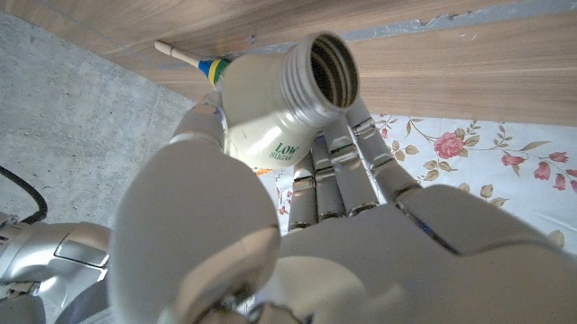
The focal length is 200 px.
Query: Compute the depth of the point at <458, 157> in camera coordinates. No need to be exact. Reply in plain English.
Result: From the lens, the point at <458, 157> is about 39 cm away.
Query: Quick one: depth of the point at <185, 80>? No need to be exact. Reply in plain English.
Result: The point at <185, 80> appears at a camera distance of 64 cm.
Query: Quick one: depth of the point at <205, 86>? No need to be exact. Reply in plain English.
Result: Along the camera's viewing axis, the point at <205, 86> is 66 cm out.
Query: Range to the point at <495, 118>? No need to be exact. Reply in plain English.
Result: The point at <495, 118> sits 36 cm from the camera.
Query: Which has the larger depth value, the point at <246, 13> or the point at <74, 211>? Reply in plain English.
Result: Ranking the point at <246, 13> and the point at <74, 211> by depth, the farther comes out as the point at <74, 211>.
